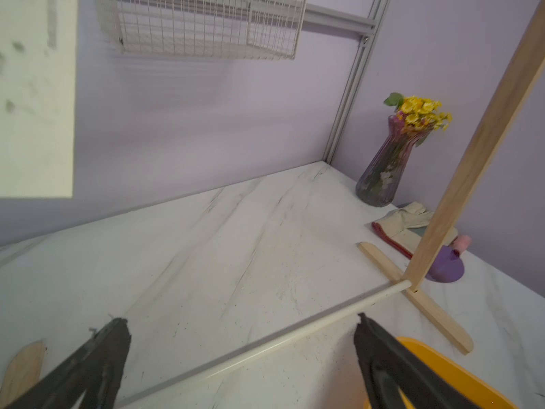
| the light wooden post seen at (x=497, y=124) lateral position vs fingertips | right 0.304 meters |
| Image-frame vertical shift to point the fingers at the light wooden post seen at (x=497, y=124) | up |
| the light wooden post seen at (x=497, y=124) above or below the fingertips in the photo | above |
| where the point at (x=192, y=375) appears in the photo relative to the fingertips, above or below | below |
